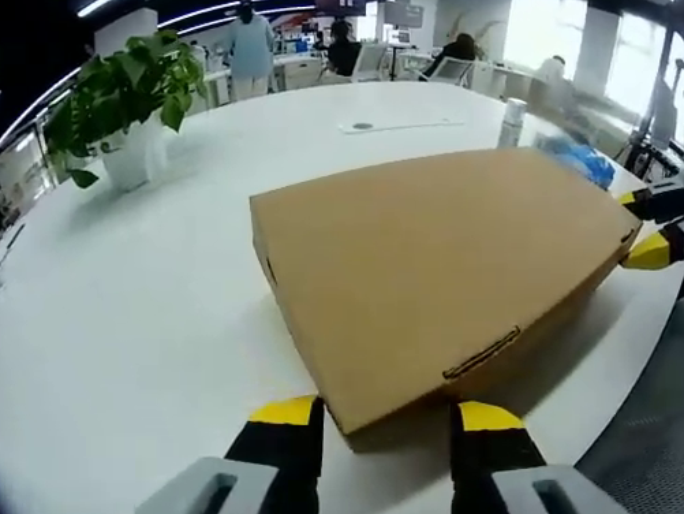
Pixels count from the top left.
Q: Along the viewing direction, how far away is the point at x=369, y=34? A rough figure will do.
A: ~472 centimeters
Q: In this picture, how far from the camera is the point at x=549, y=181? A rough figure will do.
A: ~19 centimeters
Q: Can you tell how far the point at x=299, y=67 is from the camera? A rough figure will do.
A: ~249 centimeters
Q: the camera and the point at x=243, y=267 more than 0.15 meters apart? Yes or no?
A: yes
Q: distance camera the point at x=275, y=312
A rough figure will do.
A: ~23 centimeters
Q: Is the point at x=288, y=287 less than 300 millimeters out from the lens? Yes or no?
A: yes
